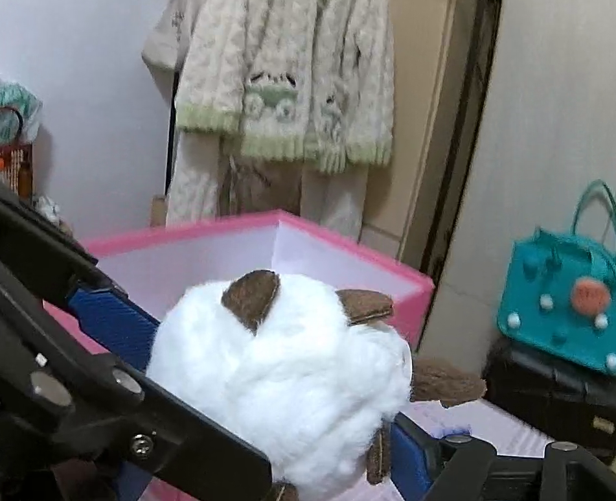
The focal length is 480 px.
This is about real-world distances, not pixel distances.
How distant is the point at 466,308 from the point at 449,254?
0.455 feet

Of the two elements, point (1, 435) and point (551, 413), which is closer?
point (1, 435)

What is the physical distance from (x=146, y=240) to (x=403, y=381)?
339 mm

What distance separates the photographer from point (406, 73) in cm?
123.3

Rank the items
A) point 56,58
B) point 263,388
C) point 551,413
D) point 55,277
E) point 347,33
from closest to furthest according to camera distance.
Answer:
1. point 263,388
2. point 55,277
3. point 551,413
4. point 347,33
5. point 56,58

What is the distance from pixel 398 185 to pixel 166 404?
4.191 feet

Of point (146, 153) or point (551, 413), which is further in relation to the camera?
point (146, 153)

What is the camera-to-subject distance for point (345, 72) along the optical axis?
1147 mm

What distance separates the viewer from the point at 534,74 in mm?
946

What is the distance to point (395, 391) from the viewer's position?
123 mm

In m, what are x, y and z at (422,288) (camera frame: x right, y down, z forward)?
(0.102, 0.032, 0.425)

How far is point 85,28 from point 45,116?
292 millimetres

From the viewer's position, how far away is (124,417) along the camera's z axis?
0.263 feet

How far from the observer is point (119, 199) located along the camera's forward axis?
1.525 m

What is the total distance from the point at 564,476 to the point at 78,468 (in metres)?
0.090

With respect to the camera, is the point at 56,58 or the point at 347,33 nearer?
the point at 347,33

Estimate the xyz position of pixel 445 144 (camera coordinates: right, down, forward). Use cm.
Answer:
(38.5, -29.9, 129.3)

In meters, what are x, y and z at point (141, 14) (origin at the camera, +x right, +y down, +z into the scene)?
(-0.500, -0.759, 1.333)

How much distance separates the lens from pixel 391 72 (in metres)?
1.150

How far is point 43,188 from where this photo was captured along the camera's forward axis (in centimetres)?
131.5

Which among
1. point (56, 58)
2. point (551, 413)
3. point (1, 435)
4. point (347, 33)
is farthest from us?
point (56, 58)

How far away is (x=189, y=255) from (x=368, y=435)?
0.373 meters

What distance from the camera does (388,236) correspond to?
4.480ft
